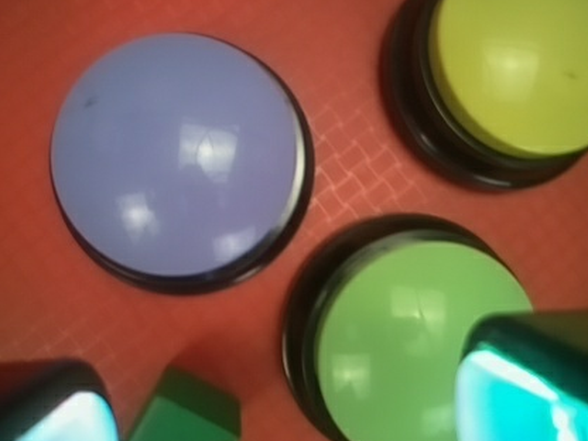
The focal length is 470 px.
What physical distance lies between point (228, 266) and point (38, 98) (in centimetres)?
9.0

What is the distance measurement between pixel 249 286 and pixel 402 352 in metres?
0.057

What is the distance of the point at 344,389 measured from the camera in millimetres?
136

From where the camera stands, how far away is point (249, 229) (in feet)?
0.438

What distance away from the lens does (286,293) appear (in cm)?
16.6

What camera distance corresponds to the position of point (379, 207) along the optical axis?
17.0 cm

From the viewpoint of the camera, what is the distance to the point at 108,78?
0.421ft

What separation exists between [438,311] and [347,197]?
2.09 inches

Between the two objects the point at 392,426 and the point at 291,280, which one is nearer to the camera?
the point at 392,426

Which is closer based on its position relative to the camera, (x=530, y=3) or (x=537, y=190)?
(x=530, y=3)

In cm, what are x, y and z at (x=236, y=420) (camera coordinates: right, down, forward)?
(-1.8, 6.3, 14.7)

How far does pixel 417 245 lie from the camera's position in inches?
5.44

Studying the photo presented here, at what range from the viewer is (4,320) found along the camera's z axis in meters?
0.154

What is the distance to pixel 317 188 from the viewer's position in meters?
0.168

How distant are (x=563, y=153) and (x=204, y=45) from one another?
0.117 m

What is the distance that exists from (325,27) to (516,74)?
0.225ft

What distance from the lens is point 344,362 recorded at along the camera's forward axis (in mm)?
136

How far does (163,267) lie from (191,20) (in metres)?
0.090

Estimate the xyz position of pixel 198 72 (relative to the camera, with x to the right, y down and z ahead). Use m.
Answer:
(-0.027, -0.042, 0.131)

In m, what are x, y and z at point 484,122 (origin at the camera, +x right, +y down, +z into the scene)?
(0.057, -0.030, 0.140)

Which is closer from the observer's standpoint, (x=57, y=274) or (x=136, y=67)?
(x=136, y=67)
